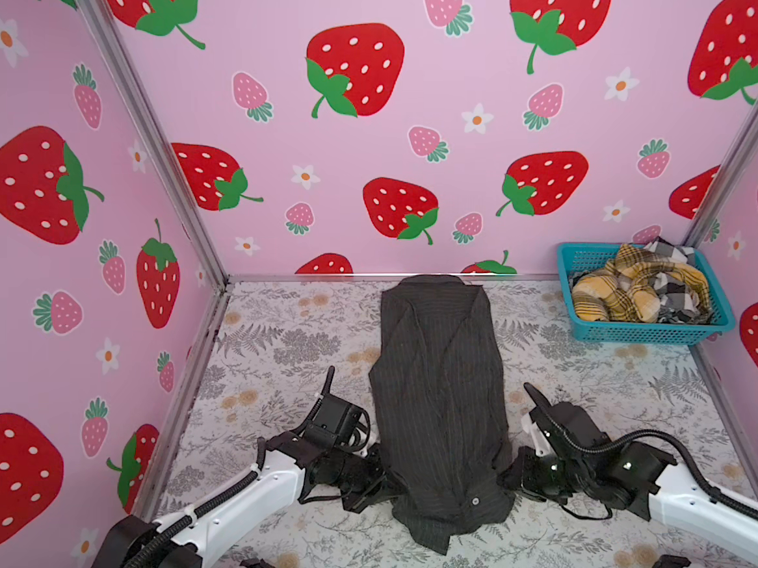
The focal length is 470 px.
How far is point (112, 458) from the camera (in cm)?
83.7
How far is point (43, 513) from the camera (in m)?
0.69
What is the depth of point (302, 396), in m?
1.02
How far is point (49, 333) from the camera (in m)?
0.70
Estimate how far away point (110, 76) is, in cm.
84.1
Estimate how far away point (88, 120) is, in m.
0.79
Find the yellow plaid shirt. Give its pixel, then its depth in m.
(659, 279), 1.073 m
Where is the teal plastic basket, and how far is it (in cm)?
(720, 321), 104.2 cm
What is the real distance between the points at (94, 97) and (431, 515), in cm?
92.3
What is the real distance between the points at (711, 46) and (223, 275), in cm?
117.1
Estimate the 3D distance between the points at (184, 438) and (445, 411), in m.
0.54
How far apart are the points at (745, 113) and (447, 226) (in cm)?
64.4
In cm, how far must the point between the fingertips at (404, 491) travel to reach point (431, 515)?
7.6
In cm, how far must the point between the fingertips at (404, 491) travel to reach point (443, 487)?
8.9
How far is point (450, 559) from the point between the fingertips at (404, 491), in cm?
14.0
